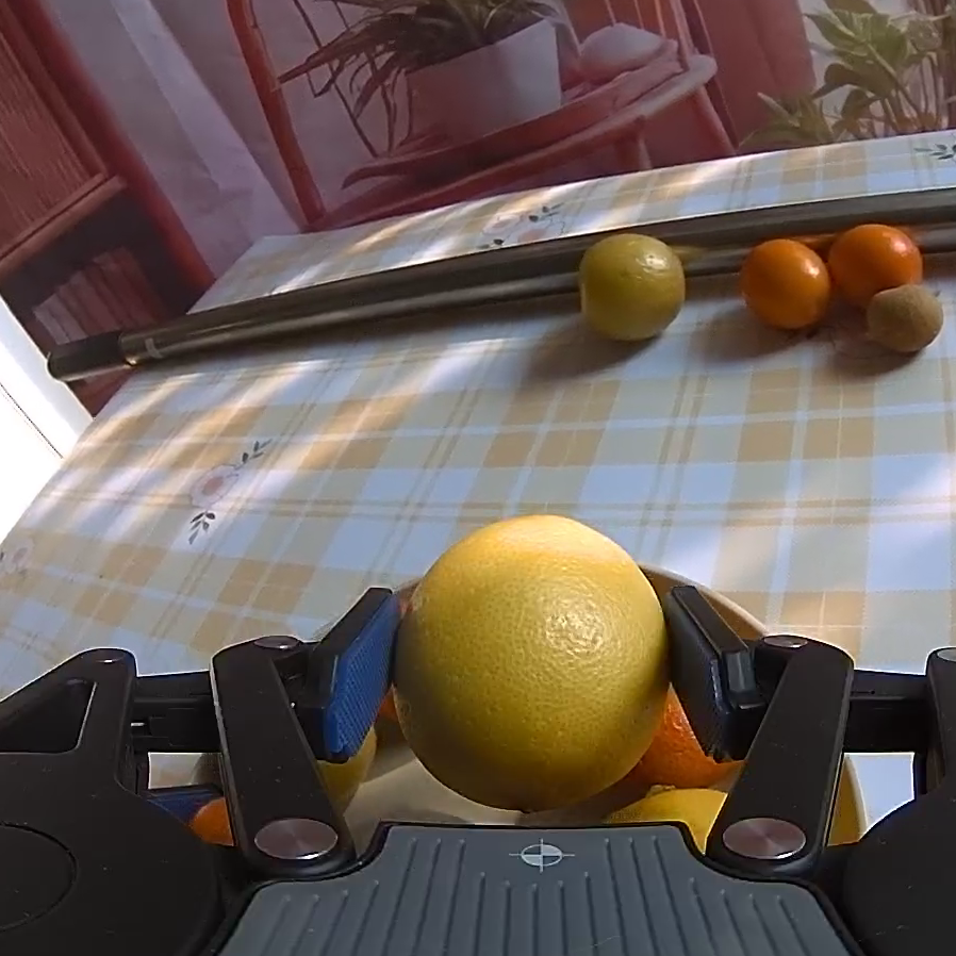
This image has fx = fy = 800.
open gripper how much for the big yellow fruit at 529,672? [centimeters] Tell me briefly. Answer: Edge to edge, the big yellow fruit at 529,672 spans 4.4 cm.
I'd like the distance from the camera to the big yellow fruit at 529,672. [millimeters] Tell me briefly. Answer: From the lens, the big yellow fruit at 529,672 is about 115 mm away.
